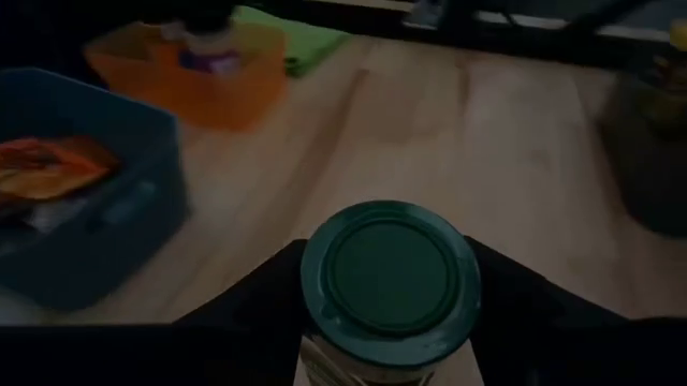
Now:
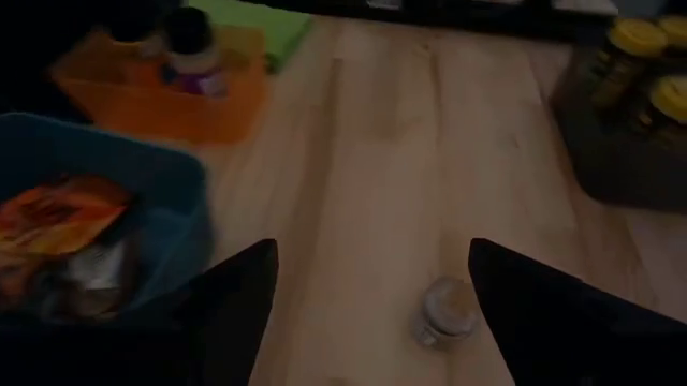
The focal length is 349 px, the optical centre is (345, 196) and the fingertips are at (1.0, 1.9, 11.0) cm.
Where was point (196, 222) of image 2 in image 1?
[152, 167]
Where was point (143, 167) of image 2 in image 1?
[128, 127]
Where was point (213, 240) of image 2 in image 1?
[183, 218]
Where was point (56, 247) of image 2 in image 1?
[26, 190]
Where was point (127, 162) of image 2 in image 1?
[115, 121]
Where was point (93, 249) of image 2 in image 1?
[63, 202]
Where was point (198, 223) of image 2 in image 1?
[154, 168]
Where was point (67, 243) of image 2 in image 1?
[37, 190]
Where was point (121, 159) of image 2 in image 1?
[111, 118]
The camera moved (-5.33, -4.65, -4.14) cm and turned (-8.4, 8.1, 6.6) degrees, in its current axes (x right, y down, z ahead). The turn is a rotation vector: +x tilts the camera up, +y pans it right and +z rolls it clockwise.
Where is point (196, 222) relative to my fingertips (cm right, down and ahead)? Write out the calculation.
Same point in image 1: (152, 167)
Lens distortion: small
Without the rotation = (152, 167) rotated by (8.4, -8.1, -6.6) degrees = (71, 137)
Disparity in x = 71 − 196 = -125 px
Pixels from centre = 71 − 345 = -274 px
Depth = (focal length × move right − pixels from centre × move ahead) ÷ disparity = (349 × (-5.33) − (-274) × (-4.14)) ÷ (-125) = (-1860.17 − 1134.36) ÷ (-125) = -2994.53 ÷ (-125) = 24.0 cm
Right of the camera = (x − centre x) × depth ÷ focal length = (196 − 345) × 24.0 ÷ 349 = -10.2 cm
Down from the camera = (y − centre y) × depth ÷ focal length = (222 − 196) × 24.0 ÷ 349 = 1.8 cm
From the fingertips = (right, down, depth) − fingertips = (-10.2, 1.8, 24.0) − (1.0, 1.9, 11.0) = (-11.2, -0.1, 13.0) cm
If I closed now, would that point be between the fingertips? no
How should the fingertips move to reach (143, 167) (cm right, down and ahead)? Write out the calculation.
Same point in image 1: (128, 127)
Lens distortion: small
Without the rotation = (128, 127) rotated by (8.4, -8.1, -6.6) degrees = (31, 94)
Disparity in x = 31 − 143 = -112 px
Pixels from centre = 31 − 345 = -314 px
Depth = (focal length × move right − pixels from centre × move ahead) ÷ disparity = (349 × (-5.33) − (-314) × (-4.14)) ÷ (-112) = (-1860.17 − 1299.96) ÷ (-112) = -3160.13 ÷ (-112) = 28.2 cm
Right of the camera ≈ -16.5 cm
Down from the camera ≈ -2.3 cm
From the fingertips = (right, down, depth) − fingertips = (-16.5, -2.3, 28.2) − (1.0, 1.9, 11.0) = (-17.5, -4.2, 17.2) cm
If I closed now, would that point be between the fingertips? no
